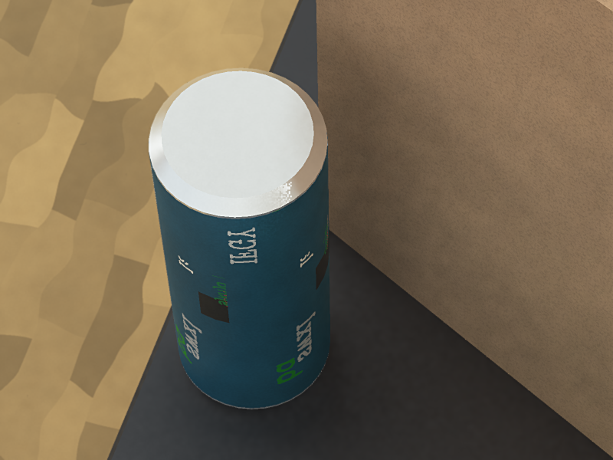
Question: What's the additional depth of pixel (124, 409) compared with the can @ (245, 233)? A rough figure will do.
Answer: ~81 centimeters

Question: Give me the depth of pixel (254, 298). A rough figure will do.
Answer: ~63 centimeters

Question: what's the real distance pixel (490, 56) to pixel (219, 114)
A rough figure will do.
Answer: ~8 centimeters

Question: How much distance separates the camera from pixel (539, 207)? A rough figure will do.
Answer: ~61 centimeters

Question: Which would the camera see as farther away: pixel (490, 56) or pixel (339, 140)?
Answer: Pixel (339, 140)

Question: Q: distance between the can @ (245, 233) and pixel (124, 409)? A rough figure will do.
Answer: ~82 centimeters

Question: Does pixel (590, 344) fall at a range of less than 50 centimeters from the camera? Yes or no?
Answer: No

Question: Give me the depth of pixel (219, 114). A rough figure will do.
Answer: ~60 centimeters

